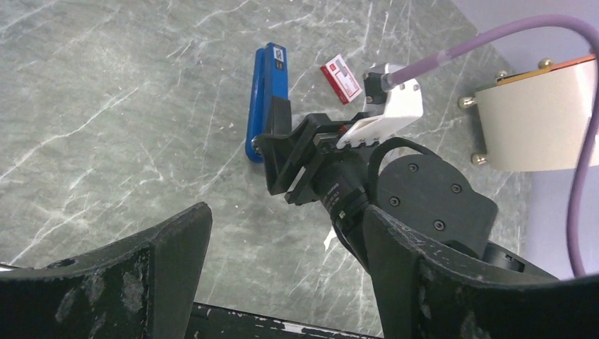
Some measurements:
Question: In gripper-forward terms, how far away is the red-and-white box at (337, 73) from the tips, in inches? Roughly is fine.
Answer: 13

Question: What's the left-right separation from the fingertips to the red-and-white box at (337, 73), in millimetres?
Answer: 62 right

